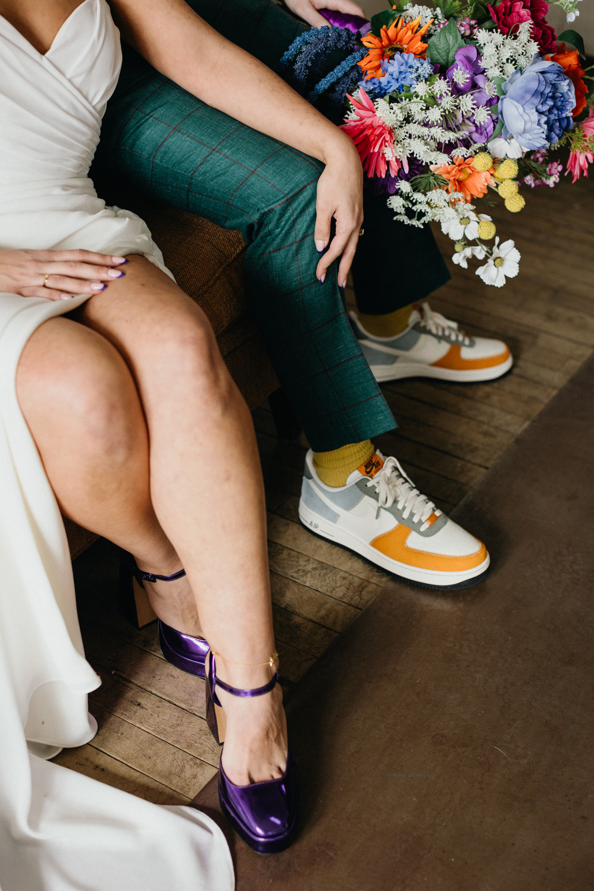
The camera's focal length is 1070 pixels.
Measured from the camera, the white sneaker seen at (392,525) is 1417 mm away.
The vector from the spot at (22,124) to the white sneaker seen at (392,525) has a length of 673 mm.
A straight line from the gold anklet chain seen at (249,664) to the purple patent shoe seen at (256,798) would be 142 mm long.
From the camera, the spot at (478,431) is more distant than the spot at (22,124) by 585 mm.
